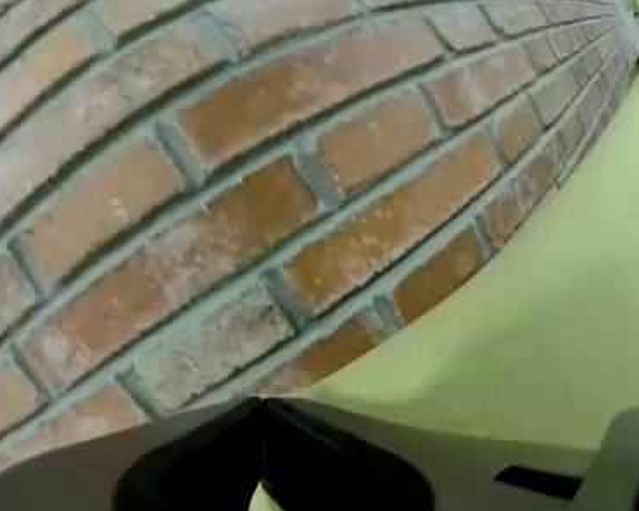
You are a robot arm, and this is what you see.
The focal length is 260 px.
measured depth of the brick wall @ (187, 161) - 133 mm
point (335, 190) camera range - 169 mm
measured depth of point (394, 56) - 180 mm
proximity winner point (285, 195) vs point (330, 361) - point (285, 195)
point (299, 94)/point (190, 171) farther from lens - point (299, 94)
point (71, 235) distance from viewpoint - 109 mm
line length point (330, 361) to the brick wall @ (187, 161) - 164 mm
